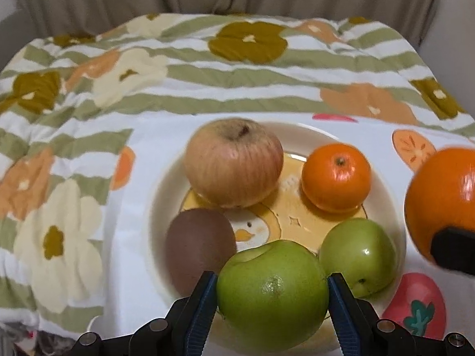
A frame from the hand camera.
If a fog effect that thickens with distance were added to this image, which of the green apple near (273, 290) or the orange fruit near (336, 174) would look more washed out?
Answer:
the orange fruit
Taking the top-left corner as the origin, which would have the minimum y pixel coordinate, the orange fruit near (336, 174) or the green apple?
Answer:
the orange fruit
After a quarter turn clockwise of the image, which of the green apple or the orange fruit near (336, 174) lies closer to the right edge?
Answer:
the orange fruit
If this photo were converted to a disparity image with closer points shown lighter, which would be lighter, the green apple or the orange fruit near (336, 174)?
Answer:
the green apple
